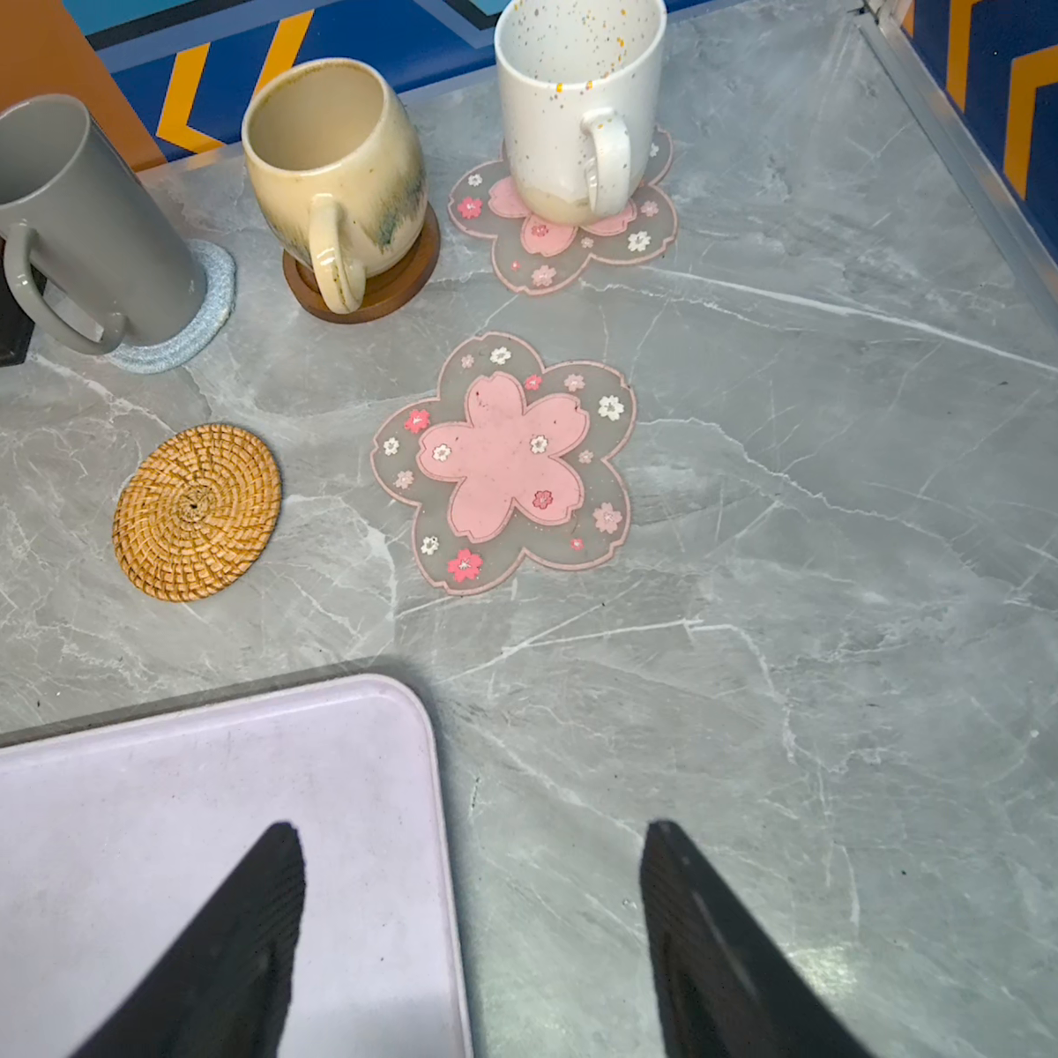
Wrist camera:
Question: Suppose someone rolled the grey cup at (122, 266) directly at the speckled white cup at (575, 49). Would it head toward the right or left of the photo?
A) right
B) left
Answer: A

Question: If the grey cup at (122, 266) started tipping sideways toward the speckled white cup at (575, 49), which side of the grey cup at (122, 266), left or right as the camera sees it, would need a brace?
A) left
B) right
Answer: B

